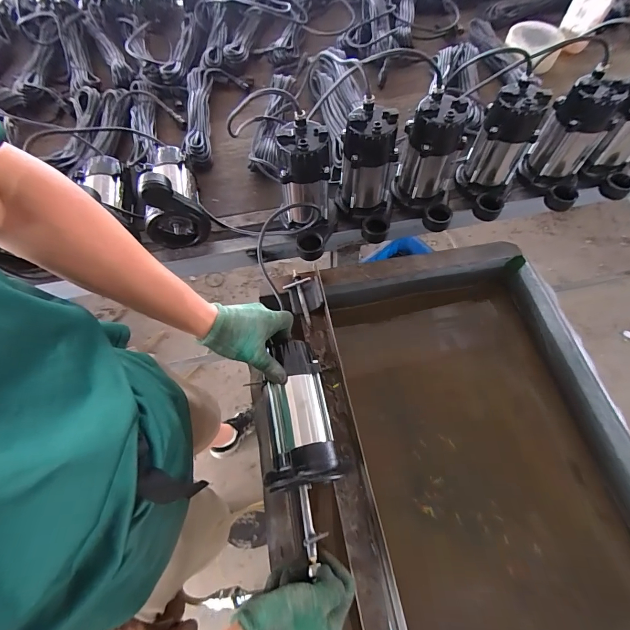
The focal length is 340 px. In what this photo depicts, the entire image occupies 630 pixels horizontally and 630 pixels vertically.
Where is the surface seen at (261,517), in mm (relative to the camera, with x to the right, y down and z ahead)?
(-175, 667, 1127)

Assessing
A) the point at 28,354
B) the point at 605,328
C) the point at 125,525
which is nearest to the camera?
the point at 28,354

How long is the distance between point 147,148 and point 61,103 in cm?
30.8

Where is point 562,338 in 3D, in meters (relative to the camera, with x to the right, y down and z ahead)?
(0.461, 0.044, 0.637)

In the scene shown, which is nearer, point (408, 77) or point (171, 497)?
point (171, 497)

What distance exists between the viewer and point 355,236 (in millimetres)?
743

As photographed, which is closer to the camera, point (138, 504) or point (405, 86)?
point (138, 504)

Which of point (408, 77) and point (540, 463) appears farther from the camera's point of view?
point (408, 77)

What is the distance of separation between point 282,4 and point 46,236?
111.5 centimetres

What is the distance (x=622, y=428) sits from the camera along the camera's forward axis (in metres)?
0.541

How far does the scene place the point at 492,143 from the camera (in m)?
0.644

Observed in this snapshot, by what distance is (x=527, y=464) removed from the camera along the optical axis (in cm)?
69.1

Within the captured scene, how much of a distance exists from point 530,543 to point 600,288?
1.298 m

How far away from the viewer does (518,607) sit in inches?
23.67

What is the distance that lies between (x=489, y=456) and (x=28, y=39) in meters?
1.612

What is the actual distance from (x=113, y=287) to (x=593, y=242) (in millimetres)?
2034

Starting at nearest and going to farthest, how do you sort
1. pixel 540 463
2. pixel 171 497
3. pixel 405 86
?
pixel 171 497 → pixel 540 463 → pixel 405 86

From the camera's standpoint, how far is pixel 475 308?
2.752 ft

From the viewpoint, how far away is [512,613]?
0.599m

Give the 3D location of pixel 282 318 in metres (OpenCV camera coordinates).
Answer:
(-0.048, 0.005, 0.502)

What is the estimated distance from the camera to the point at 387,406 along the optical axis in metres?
0.824

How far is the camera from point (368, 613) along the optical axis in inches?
17.20

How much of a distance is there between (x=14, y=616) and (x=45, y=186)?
331 mm
